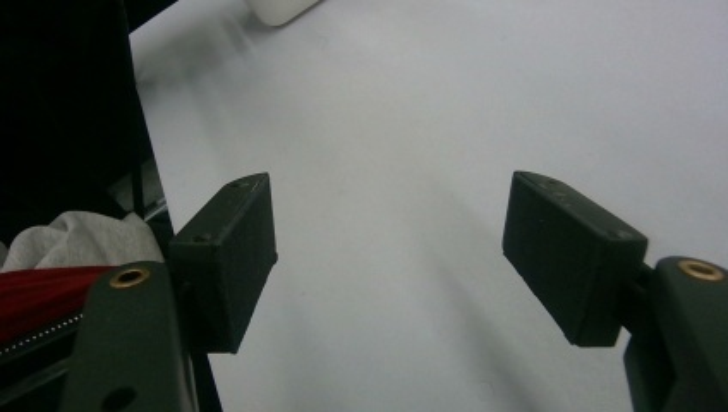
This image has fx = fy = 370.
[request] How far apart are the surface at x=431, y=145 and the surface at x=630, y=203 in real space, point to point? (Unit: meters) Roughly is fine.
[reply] 0.10 meters
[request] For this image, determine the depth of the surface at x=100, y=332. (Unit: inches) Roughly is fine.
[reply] 2 inches
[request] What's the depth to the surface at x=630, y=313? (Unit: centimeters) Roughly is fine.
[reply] 7 centimeters
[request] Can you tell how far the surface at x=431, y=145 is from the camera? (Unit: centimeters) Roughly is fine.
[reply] 21 centimeters
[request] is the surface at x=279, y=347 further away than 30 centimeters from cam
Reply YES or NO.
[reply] NO
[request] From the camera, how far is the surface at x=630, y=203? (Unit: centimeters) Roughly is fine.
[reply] 16 centimeters
